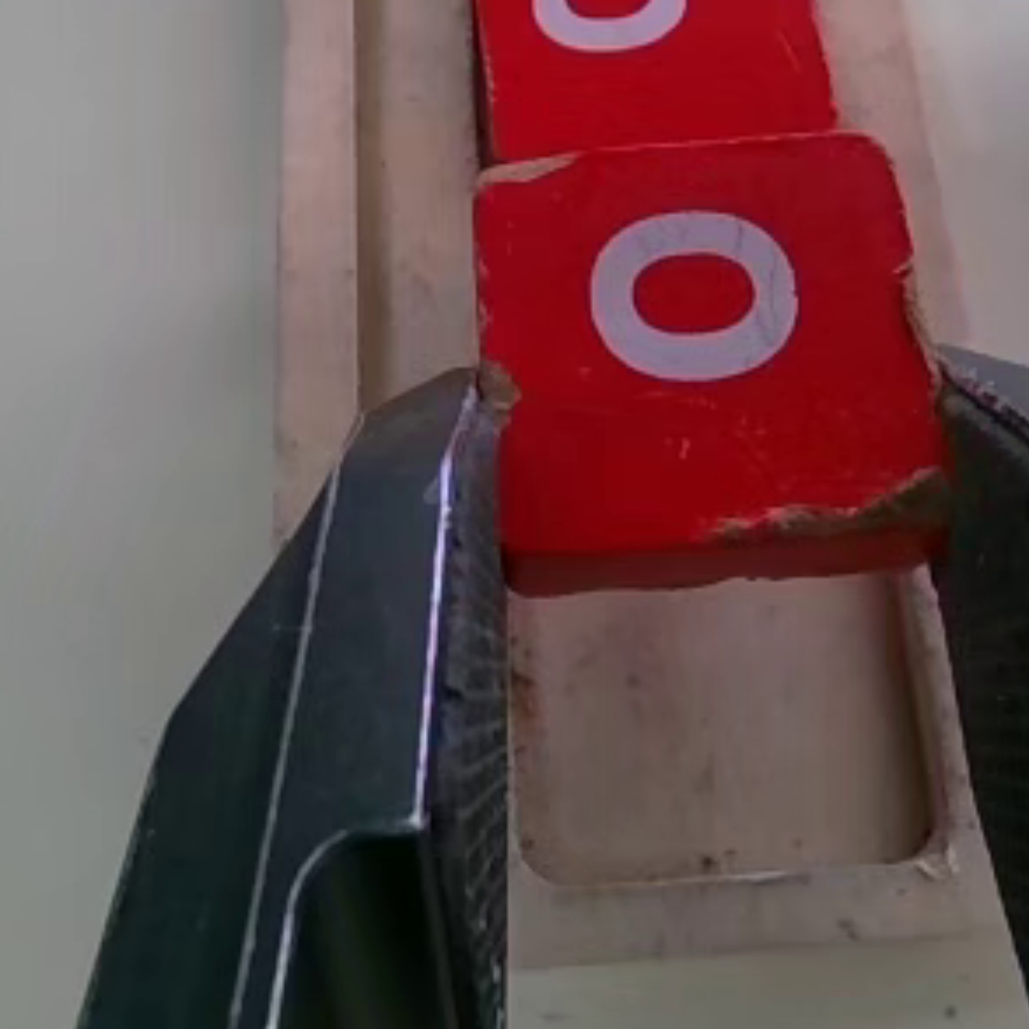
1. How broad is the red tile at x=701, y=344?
0.03 meters
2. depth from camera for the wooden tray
0.11 meters
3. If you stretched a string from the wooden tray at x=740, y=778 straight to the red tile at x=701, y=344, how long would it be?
0.04 meters
